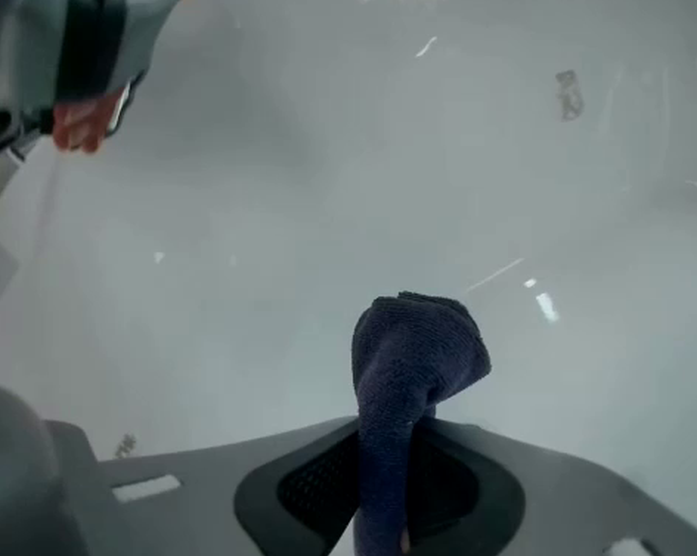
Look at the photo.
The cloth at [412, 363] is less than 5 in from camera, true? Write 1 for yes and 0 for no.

1

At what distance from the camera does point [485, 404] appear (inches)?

The estimated depth of point [485, 404] from the camera is 7.7 in.

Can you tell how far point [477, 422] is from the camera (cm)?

The camera is separated from point [477, 422] by 18.8 cm.

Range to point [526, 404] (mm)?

From the lens, point [526, 404] is about 169 mm away.

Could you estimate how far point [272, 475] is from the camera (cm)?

The distance from the camera to point [272, 475] is 4.9 cm.

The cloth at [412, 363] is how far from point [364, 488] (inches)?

The segment joining point [364, 488] and the cloth at [412, 363] has a length of 2.5 in.

